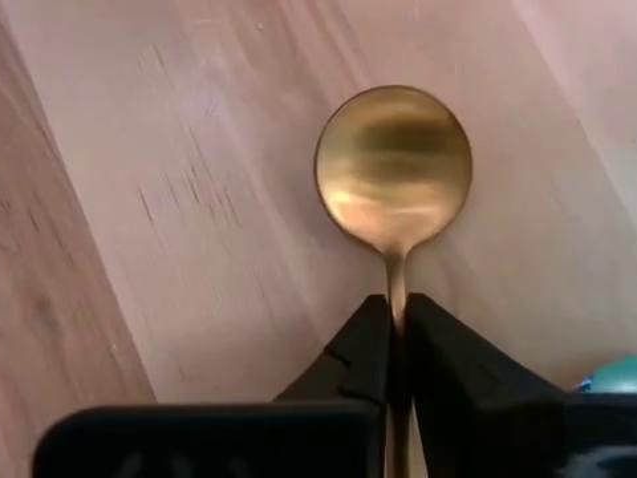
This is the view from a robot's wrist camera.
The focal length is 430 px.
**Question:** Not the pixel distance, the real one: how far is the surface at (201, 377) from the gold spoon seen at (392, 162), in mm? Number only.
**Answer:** 74

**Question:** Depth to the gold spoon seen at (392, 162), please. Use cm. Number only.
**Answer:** 10.7

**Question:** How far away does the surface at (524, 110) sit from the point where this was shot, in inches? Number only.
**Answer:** 4.6

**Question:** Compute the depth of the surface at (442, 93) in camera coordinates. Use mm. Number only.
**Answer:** 119

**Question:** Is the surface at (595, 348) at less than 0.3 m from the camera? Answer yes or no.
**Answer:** Yes

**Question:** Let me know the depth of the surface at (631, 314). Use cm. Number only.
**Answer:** 10.8

